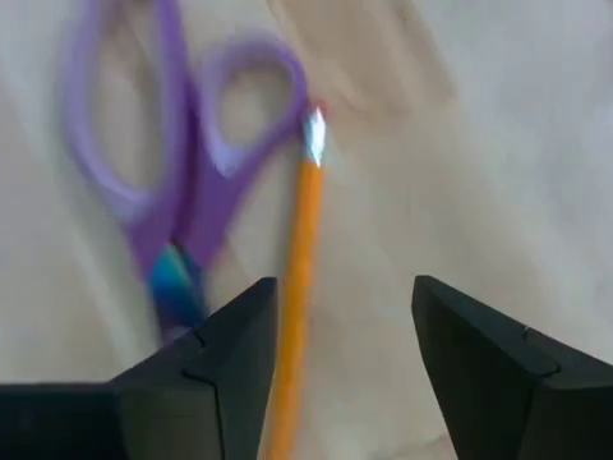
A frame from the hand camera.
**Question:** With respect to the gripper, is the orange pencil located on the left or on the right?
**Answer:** left

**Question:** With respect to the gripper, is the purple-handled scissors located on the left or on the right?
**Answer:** left

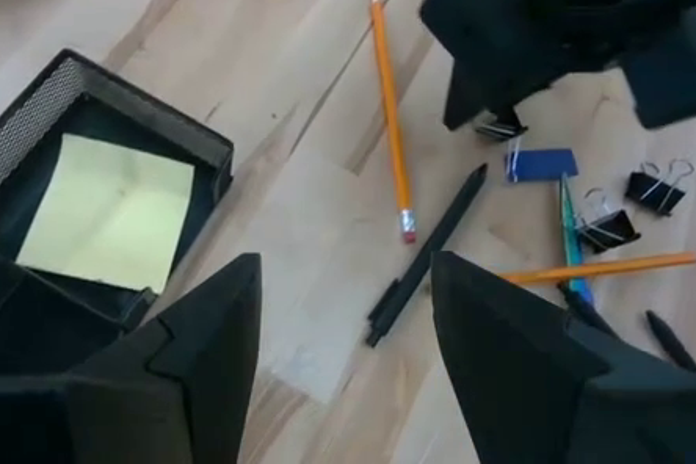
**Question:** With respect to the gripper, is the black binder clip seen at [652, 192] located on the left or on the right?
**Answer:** right

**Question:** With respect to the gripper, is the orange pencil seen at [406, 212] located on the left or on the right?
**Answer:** right

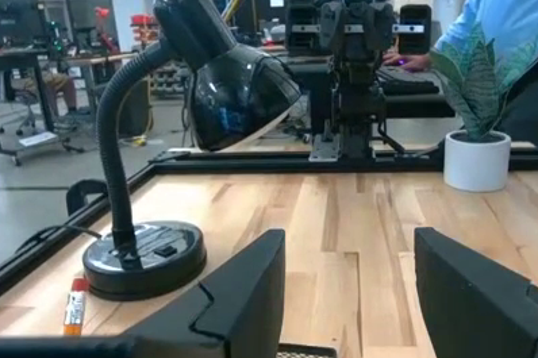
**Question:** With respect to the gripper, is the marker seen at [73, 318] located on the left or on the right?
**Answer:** left

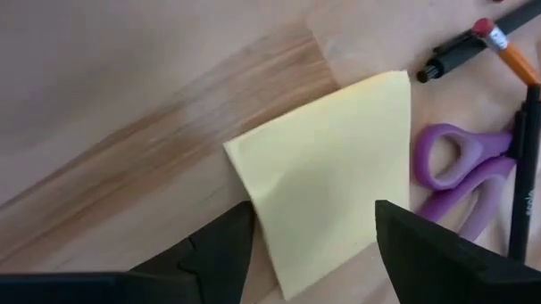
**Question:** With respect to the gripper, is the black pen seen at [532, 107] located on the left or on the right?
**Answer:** right

